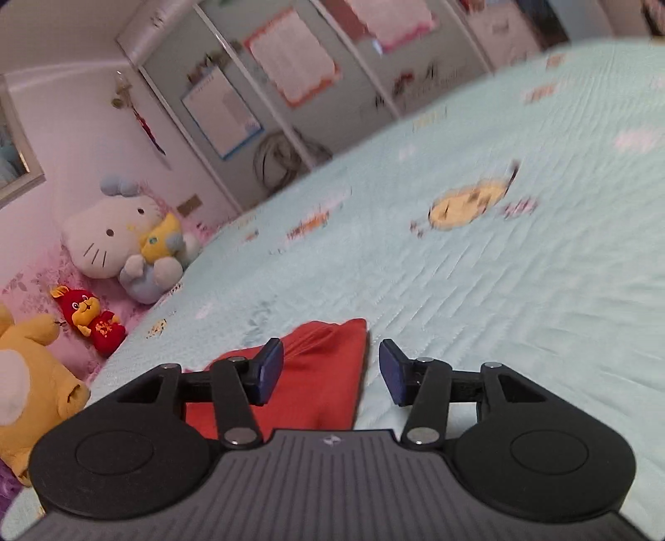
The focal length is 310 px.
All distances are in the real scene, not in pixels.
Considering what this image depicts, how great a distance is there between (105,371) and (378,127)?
1943 mm

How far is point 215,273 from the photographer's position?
753 mm

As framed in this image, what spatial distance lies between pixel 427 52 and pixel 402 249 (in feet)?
5.98

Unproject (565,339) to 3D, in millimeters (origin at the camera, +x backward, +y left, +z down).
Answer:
(-125, -120, 35)

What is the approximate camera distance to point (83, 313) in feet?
2.78

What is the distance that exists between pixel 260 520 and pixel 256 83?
2245 millimetres

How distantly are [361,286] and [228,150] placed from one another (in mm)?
2168

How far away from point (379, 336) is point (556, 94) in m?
0.52

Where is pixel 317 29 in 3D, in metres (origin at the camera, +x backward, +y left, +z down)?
(-1.511, 0.101, -1.525)

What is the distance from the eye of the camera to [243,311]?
42.9 centimetres

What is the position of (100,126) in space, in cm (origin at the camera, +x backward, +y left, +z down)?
(-139.3, 148.1, -92.4)

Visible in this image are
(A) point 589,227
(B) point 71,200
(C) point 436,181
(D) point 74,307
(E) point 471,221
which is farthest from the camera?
(B) point 71,200

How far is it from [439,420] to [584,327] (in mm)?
122

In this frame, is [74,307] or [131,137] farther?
[131,137]

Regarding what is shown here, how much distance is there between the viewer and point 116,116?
1521 mm

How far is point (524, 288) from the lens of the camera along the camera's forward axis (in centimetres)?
17.0

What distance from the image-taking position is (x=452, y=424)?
12.4 centimetres

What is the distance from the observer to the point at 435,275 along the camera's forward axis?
240 millimetres

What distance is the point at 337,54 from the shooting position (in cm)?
160.2

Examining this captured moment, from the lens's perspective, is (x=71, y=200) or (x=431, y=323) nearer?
(x=431, y=323)

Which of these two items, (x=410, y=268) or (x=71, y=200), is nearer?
(x=410, y=268)

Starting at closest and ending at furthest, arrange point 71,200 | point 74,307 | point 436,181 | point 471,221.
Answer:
1. point 471,221
2. point 436,181
3. point 74,307
4. point 71,200

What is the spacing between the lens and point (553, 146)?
0.873 ft
